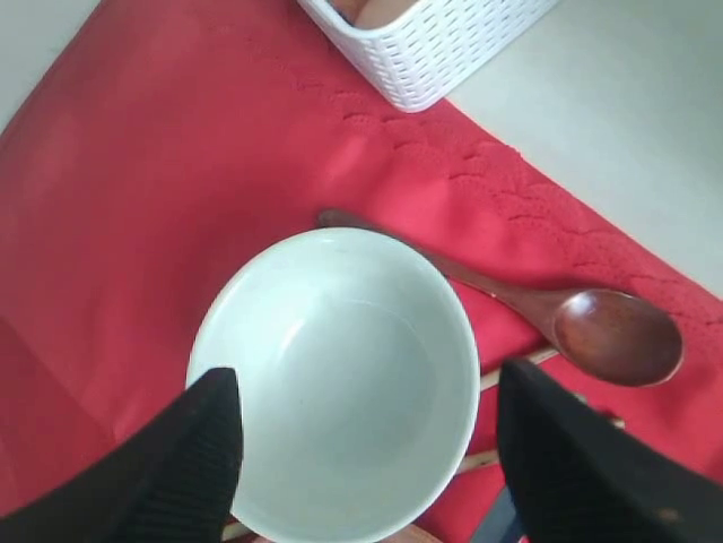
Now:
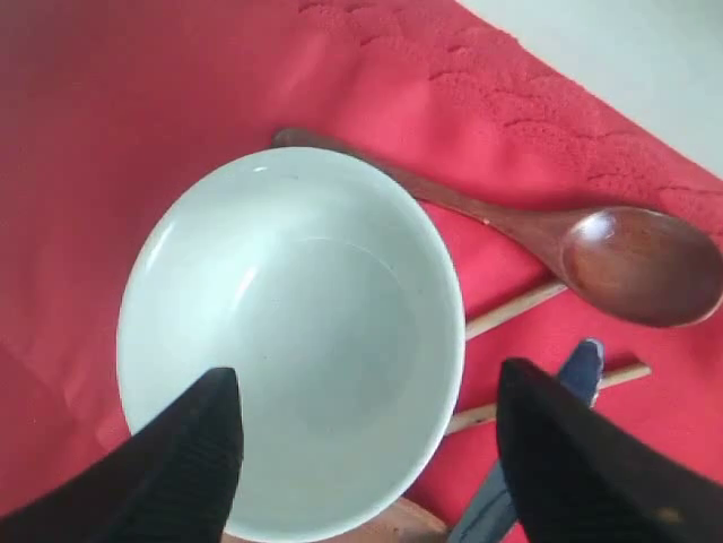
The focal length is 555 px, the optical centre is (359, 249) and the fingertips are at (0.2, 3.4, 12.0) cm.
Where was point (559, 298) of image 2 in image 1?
[552, 360]
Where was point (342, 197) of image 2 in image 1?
[381, 269]
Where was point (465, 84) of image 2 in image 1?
[478, 185]
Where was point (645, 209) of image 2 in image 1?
[619, 292]
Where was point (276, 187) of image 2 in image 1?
[325, 258]
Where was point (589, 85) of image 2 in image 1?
[575, 193]
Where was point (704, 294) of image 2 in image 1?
[665, 361]
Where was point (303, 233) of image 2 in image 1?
[343, 297]
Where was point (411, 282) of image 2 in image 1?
[432, 341]
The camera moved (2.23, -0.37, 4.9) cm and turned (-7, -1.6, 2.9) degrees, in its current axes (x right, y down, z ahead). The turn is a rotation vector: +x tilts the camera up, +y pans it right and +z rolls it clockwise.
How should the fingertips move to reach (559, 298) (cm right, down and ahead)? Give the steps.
Same point in image 1: (552, 360)
Lens distortion: small
Without the rotation = (552, 360) rotated by (7, 1.6, -2.9) degrees = (570, 281)
Parallax in y = 281 - 298 = -17 px
Pixels from centre = 281 - 249 = 32 px
Depth = (focal length * move down - pixels from centre * move ahead) / parallax = (555 * (-0.37) - 32 * 4.9) / (-17) = (-205.35 - 156.8) / (-17) = -362.15 / (-17) = 21.3 cm
Right of the camera = (x - centre x) * depth / focal length = (559 - 359) * 21.3 / 555 = 7.7 cm
Down from the camera = (y - centre y) * depth / focal length = (298 - 249) * 21.3 / 555 = 1.9 cm
From the fingertips = (right, down, depth) - fingertips = (7.7, 1.9, 21.3) - (0.2, 3.4, 12.0) = (7.5, -1.5, 9.3) cm
Would closing now pinch that exact spot? no
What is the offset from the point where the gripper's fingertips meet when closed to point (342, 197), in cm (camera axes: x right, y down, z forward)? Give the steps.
Same point in image 1: (381, 269)
Lens distortion: small
Without the rotation = (381, 269) rotated by (7, 1.6, -2.9) degrees = (396, 200)
Parallax in x = 396 - 342 = 54 px
Pixels from centre = 396 - 359 = 37 px
Depth = (focal length * move right - pixels from centre * move ahead) / parallax = (555 * 2.23 - 37 * 4.9) / 54 = (1237.65 - 181.3) / 54 = 1056.35 / 54 = 19.6 cm
Right of the camera = (x - centre x) * depth / focal length = (342 - 359) * 19.6 / 555 = -0.6 cm
Down from the camera = (y - centre y) * depth / focal length = (197 - 249) * 19.6 / 555 = -1.8 cm
From the fingertips = (right, down, depth) - fingertips = (-0.6, -1.8, 19.6) - (0.2, 3.4, 12.0) = (-0.8, -5.2, 7.6) cm
Would closing now pinch that exact spot? no
